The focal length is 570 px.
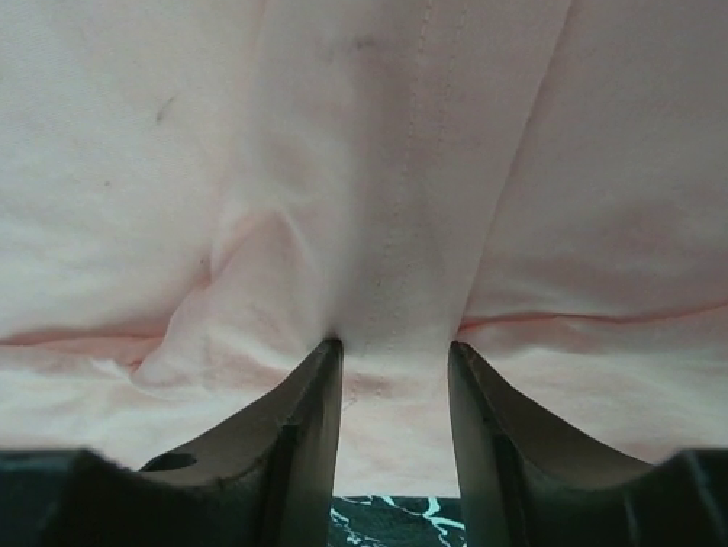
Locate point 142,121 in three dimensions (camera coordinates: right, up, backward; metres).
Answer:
(-0.053, 0.037, -0.141)

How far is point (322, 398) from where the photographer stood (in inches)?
4.30

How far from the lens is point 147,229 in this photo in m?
0.17

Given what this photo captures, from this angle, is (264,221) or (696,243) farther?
(264,221)

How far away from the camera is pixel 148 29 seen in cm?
12.5

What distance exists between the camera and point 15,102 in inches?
5.83

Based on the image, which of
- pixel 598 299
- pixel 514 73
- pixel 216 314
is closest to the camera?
pixel 514 73

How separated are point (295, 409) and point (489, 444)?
34mm

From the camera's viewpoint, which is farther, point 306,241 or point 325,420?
point 306,241

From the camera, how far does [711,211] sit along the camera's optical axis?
0.11 m

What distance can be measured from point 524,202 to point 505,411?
0.172 feet

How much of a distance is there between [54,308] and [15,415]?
0.305 feet

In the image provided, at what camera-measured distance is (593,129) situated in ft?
0.36

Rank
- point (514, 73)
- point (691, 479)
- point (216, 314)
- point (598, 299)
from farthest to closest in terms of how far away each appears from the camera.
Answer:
1. point (216, 314)
2. point (598, 299)
3. point (514, 73)
4. point (691, 479)

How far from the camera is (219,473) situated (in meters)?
0.07

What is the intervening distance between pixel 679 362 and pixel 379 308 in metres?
0.08

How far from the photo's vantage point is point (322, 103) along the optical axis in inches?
4.77

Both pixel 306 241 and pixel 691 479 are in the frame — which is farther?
pixel 306 241

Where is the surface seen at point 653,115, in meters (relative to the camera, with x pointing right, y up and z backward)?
(0.055, 0.030, -0.105)

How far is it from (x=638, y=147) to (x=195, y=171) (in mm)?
104

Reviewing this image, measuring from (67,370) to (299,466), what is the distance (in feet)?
0.54

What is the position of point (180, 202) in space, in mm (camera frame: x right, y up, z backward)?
(-48, 19, -154)

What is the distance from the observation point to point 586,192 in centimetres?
11.9
